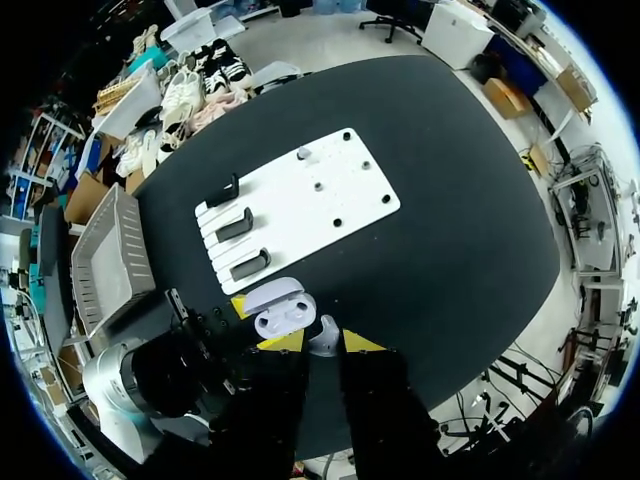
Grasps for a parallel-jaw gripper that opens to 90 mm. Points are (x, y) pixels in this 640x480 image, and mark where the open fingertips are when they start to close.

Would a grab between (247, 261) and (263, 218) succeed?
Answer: No

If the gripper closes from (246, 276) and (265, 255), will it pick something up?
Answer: No

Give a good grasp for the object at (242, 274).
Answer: [[249, 253], [262, 279]]

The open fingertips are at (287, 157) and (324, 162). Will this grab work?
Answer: Yes

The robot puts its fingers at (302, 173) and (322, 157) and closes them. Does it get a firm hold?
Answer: No

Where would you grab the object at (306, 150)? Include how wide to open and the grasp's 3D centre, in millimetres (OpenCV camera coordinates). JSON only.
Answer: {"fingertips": [[299, 167], [311, 150]], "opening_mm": 34, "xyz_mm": [-29, -140, 296]}

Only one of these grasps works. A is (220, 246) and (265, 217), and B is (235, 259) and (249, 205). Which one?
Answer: A

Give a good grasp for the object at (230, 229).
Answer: [[235, 217], [246, 241]]

